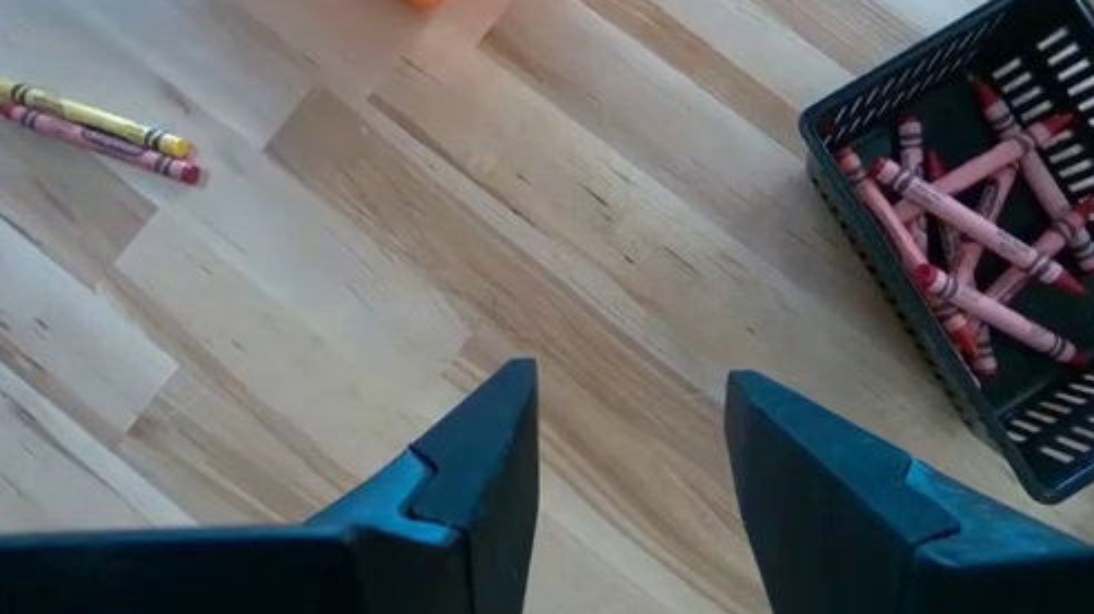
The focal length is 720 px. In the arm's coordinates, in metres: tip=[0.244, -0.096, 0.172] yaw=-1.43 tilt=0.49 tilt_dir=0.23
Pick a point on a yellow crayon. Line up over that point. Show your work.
Yellow crayon: at (7, 92)
Where the gripper would land: (627, 376)
Offset right in the picture: about -0.261 m
Offset up in the picture: about 0.116 m
Picture right, in the arm's axes = (cos(yaw), sin(yaw)) = (cos(-1.43), sin(-1.43)) = (0.140, -0.990)
Picture up, in the arm's axes = (-sin(yaw), cos(yaw)) = (0.990, 0.140)
Move = offset right * picture right + offset up * picture up = -0.261 * (0.140, -0.990) + 0.116 * (0.990, 0.140) = (0.078, 0.275) m
Goal = tip + move = (0.244, -0.096) + (0.078, 0.275) = (0.322, 0.179) m
Distance to move = sqrt(0.078^2 + 0.275^2) = 0.286 m
Lined up to begin with (within 0.02 m)? 0.286 >= 0.02, so no
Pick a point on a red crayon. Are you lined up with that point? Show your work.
Red crayon: at (47, 125)
Where the gripper would land: (627, 376)
Offset right in the picture: about -0.243 m
Offset up in the picture: about 0.102 m
Picture right, in the arm's axes = (cos(yaw), sin(yaw)) = (cos(-1.43), sin(-1.43)) = (0.140, -0.990)
Picture up, in the arm's axes = (-sin(yaw), cos(yaw)) = (0.990, 0.140)
Move = offset right * picture right + offset up * picture up = -0.243 * (0.140, -0.990) + 0.102 * (0.990, 0.140) = (0.067, 0.255) m
Goal = tip + move = (0.244, -0.096) + (0.067, 0.255) = (0.311, 0.159) m
Distance to move = sqrt(0.067^2 + 0.255^2) = 0.264 m
Lined up (within 0.02 m)? 0.264 >= 0.02, so no
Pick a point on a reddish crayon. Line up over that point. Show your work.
Reddish crayon: at (888, 172)
Where the gripper would land: (627, 376)
Offset right in the picture: about 0.099 m
Offset up in the picture: about 0.079 m
Picture right, in the arm's axes = (cos(yaw), sin(yaw)) = (cos(-1.43), sin(-1.43)) = (0.140, -0.990)
Picture up, in the arm's axes = (-sin(yaw), cos(yaw)) = (0.990, 0.140)
Move = offset right * picture right + offset up * picture up = 0.099 * (0.140, -0.990) + 0.079 * (0.990, 0.140) = (0.092, -0.087) m
Goal = tip + move = (0.244, -0.096) + (0.092, -0.087) = (0.336, -0.183) m
Distance to move = sqrt(0.092^2 + (-0.087)^2) = 0.127 m
Lined up to begin with (within 0.02 m)? 0.127 >= 0.02, so no
